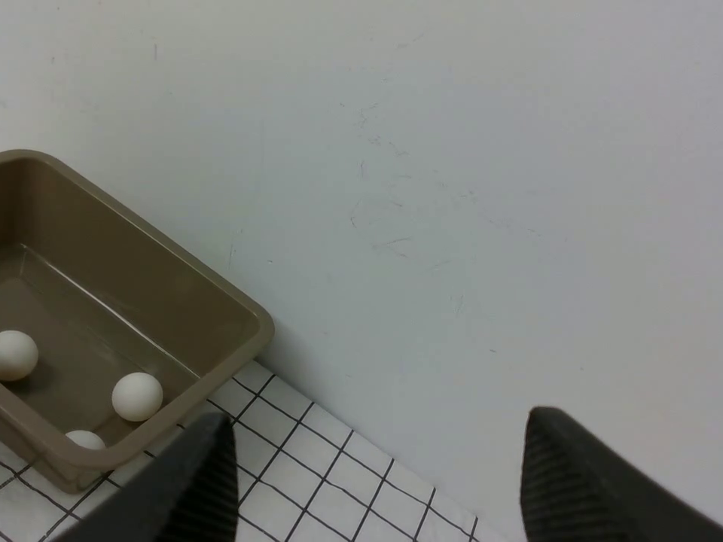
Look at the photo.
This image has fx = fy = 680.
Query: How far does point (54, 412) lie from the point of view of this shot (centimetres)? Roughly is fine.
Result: 55cm.
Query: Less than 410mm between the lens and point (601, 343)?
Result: No.
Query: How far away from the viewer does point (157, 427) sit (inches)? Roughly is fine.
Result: 19in.
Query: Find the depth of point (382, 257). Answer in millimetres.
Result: 586mm.
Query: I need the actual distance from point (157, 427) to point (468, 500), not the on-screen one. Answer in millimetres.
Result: 326mm.
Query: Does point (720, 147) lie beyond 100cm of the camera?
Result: No.
